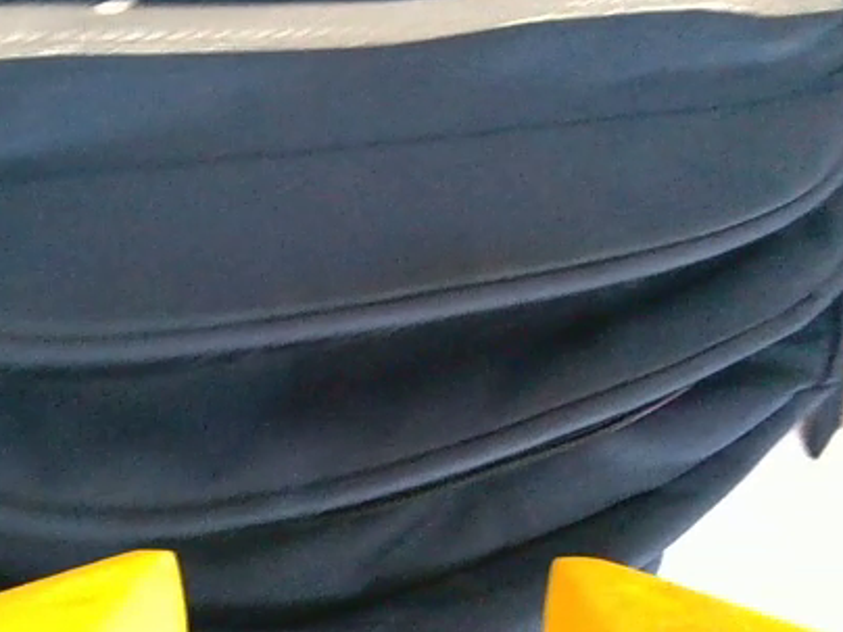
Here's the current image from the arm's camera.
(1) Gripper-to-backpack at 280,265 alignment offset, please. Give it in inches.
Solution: 0.6 in to the left, then 0.7 in up
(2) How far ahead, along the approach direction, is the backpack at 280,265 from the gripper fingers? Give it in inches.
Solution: 2.2 in
